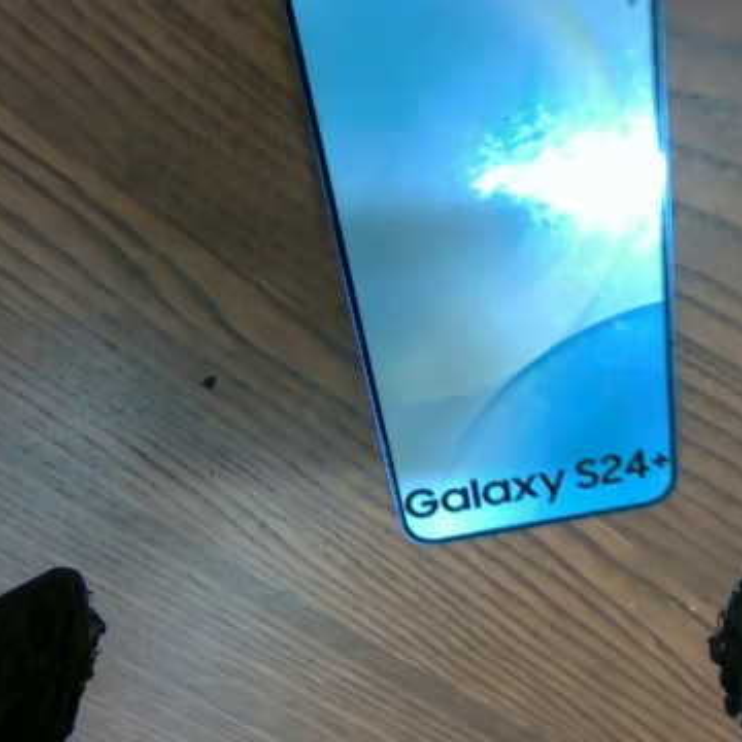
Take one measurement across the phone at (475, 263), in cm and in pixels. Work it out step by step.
Physical size ≈ 7.6 cm
Endpoints: (343, 272), (670, 252)
Size in the image = √((670 − 343)² + (272 − 252)²) = 328 px
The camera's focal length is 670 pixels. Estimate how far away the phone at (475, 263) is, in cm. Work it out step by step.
Depth = focal length × physical size / size in the image = 670 × 7.6 / 328 = 15.5 cm
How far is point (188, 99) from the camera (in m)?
0.146
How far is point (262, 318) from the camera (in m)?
0.165
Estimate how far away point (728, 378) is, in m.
0.178
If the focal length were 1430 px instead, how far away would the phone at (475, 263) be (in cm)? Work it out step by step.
Depth = focal length × physical size / size in the image = 1430 × 7.6 / 328 = 33.1 cm
